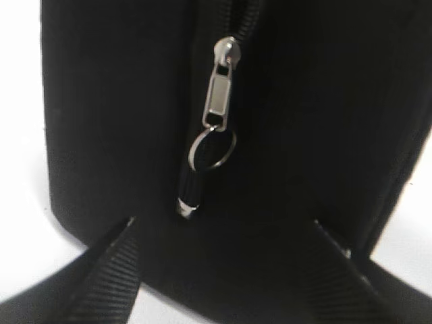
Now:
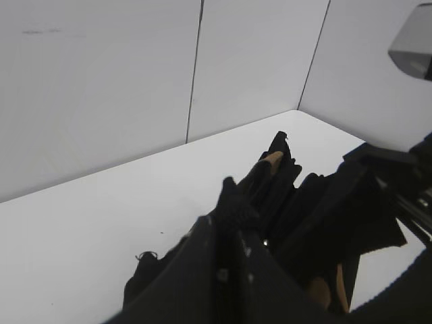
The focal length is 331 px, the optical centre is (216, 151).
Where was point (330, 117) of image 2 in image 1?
out of view
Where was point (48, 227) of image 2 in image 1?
out of view
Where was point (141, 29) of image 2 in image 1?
out of view
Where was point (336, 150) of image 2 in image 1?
out of view
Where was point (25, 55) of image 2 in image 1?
out of view
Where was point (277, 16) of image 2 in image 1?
out of view
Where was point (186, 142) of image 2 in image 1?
out of view
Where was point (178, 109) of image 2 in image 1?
out of view
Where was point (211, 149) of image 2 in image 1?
out of view
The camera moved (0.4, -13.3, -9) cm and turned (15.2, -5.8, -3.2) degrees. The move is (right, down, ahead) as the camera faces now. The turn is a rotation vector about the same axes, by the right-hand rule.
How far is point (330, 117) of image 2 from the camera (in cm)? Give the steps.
Match in image 1: out of view, so can't triangulate
Depth by eye ~ 85.5 cm
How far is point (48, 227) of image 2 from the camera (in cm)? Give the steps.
Match in image 1: out of view, so can't triangulate
Depth by eye ~ 45.0 cm
